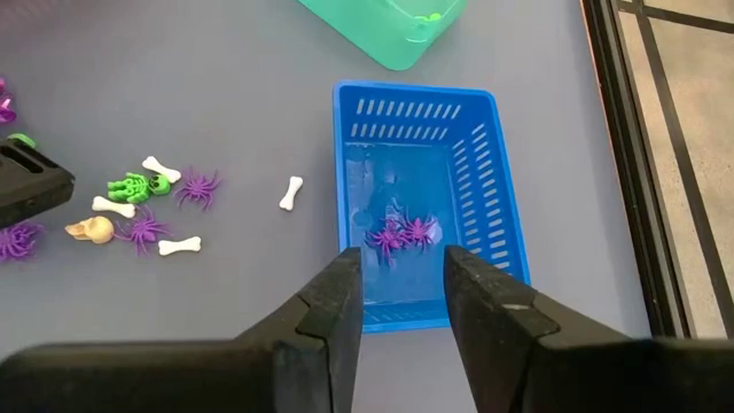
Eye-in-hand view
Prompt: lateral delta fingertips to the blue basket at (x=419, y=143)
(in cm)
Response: right: 3.1

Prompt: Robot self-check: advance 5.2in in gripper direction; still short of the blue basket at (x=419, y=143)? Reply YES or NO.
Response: YES

